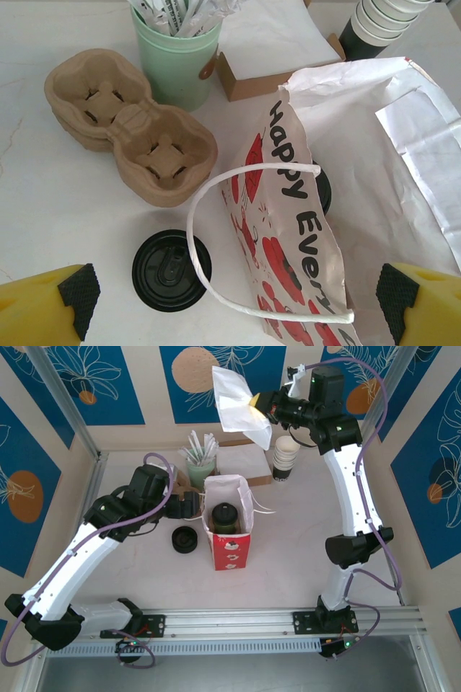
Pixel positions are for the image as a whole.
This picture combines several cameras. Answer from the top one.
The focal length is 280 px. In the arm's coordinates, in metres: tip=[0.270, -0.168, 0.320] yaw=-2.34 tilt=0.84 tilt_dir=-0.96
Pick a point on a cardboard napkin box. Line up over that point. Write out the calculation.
Cardboard napkin box: at (277, 54)
Where the gripper would land: (189, 282)
Gap right in the image ≈ 0.128 m
Gap up in the image ≈ 0.351 m
Image right, in the arm's axes = (cos(yaw), sin(yaw)) = (cos(-2.34), sin(-2.34)) = (-0.696, -0.718)
Image up, in the arm's axes = (-sin(yaw), cos(yaw)) = (0.718, -0.696)
Move = gap right * image right + gap up * image up = 0.128 * (-0.696, -0.718) + 0.351 * (0.718, -0.696) = (0.163, -0.336) m
Goal = tip + move = (0.270, -0.168) + (0.163, -0.336) = (0.433, -0.504) m
Length of the move = sqrt(0.163^2 + (-0.336)^2) = 0.373 m
Already lined up (within 0.02 m)? 0.373 >= 0.02, so no
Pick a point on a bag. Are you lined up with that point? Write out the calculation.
Bag: at (298, 231)
Where the gripper would land: (189, 282)
Gap right in the image ≈ 0.055 m
Gap up in the image ≈ 0.030 m
Image right, in the arm's axes = (cos(yaw), sin(yaw)) = (cos(-2.34), sin(-2.34)) = (-0.696, -0.718)
Image up, in the arm's axes = (-sin(yaw), cos(yaw)) = (0.718, -0.696)
Move = gap right * image right + gap up * image up = 0.055 * (-0.696, -0.718) + 0.030 * (0.718, -0.696) = (-0.017, -0.060) m
Goal = tip + move = (0.270, -0.168) + (-0.017, -0.060) = (0.253, -0.228) m
Length of the move = sqrt((-0.017)^2 + (-0.060)^2) = 0.062 m
Lined up (within 0.02 m)? 0.062 >= 0.02, so no
